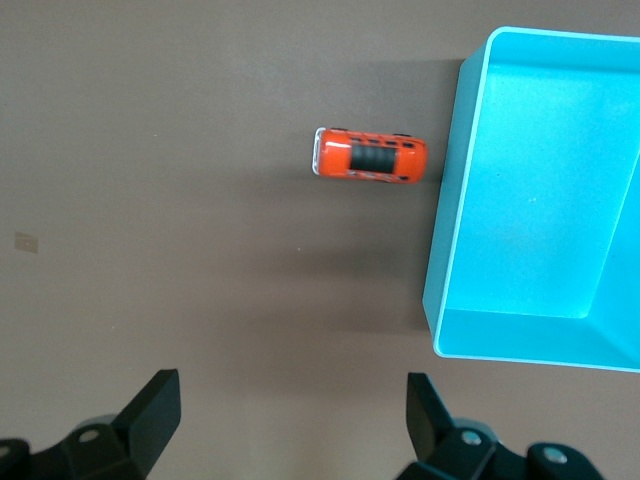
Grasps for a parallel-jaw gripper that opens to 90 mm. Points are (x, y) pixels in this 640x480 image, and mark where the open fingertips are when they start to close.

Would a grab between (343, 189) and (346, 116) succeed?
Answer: Yes

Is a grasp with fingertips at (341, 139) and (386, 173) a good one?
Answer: No

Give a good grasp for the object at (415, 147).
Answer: [[367, 187], [375, 123]]

